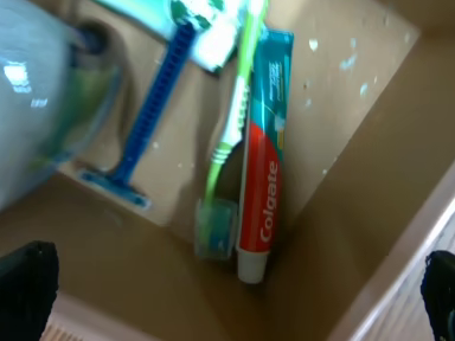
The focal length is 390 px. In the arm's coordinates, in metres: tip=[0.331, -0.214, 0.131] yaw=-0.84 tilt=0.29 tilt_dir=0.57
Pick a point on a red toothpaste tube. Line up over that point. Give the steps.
Red toothpaste tube: pixel (269, 85)
Going straight down, the gripper lands at: (226, 154)
Error right in the picture: about 0.023 m
Error up in the picture: about 0.037 m
Picture right, in the arm's axes = (cos(yaw), sin(yaw)) = (cos(-0.84), sin(-0.84)) = (0.667, -0.745)
Picture up, in the arm's axes = (-sin(yaw), cos(yaw)) = (0.745, 0.667)
Move = error right * picture right + error up * picture up = 0.023 * (0.667, -0.745) + 0.037 * (0.745, 0.667) = (0.043, 0.008) m
Goal = tip + move = (0.331, -0.214) + (0.043, 0.008) = (0.374, -0.206) m
Length of the move = sqrt(0.043^2 + 0.008^2) = 0.044 m
Lined up to begin with (within 0.02 m)? 0.044 >= 0.02, so no
